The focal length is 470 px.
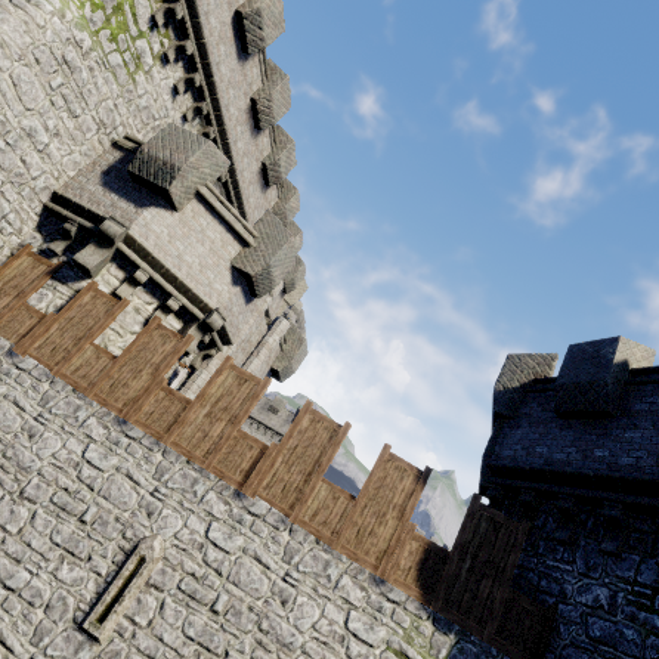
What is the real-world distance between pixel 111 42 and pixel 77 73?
1.20 m

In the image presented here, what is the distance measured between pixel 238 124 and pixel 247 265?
6.59 metres

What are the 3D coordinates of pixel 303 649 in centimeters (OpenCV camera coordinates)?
(-40, 543, 839)

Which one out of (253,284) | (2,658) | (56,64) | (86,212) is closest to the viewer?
(2,658)

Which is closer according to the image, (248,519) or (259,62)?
(248,519)

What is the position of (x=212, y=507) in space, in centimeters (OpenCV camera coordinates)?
(-220, 339, 945)

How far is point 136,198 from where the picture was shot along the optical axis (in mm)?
12455

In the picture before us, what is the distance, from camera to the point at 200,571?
8.96 meters

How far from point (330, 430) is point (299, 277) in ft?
62.6

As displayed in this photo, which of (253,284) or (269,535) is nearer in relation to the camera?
(269,535)

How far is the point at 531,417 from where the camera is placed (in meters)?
11.3

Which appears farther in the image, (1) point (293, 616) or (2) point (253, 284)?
(2) point (253, 284)

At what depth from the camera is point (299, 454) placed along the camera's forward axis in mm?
9855

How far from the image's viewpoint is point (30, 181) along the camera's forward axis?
11.8 m

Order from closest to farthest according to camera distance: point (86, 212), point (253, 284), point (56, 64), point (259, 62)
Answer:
1. point (56, 64)
2. point (86, 212)
3. point (253, 284)
4. point (259, 62)

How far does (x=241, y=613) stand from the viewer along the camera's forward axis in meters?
8.65

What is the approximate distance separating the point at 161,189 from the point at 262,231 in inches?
120

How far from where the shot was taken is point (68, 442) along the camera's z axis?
33.0 ft

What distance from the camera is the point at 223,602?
874cm

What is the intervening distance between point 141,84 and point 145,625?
12743 millimetres

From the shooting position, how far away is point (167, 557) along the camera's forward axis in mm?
9076

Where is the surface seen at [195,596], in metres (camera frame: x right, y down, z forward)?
(-2.31, 4.68, 8.79)

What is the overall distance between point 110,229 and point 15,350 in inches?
132
